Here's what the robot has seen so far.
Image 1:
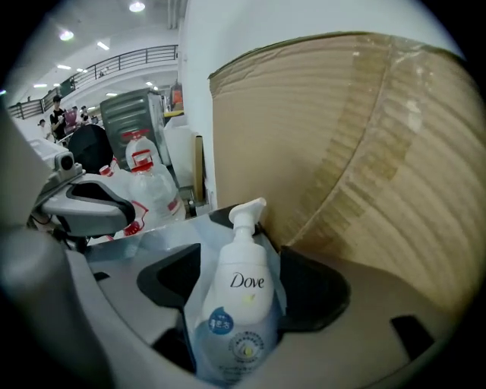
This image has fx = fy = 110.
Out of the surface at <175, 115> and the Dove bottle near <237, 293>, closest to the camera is the Dove bottle near <237, 293>.
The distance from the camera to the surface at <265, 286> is 7 cm.
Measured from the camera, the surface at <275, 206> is 12 cm away.
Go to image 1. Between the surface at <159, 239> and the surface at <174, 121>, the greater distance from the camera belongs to the surface at <174, 121>.
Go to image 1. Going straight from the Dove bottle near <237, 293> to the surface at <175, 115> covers 213 cm.
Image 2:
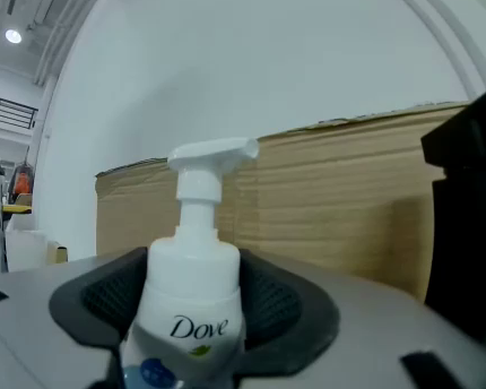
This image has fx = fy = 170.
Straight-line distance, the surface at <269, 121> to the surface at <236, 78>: 8 cm.
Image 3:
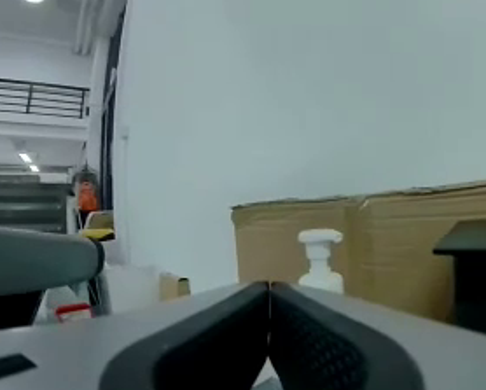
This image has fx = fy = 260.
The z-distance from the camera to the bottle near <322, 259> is 26 cm.
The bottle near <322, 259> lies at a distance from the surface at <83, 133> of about 676 cm.
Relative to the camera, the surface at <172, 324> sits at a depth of 8 cm.
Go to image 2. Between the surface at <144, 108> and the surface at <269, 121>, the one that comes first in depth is the surface at <269, 121>.
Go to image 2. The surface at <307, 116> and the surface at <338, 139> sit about 4 cm from each other.
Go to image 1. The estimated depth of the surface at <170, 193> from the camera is 59 cm.
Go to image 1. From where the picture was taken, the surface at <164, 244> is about 12 cm away.
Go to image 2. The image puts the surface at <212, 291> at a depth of 7 cm.
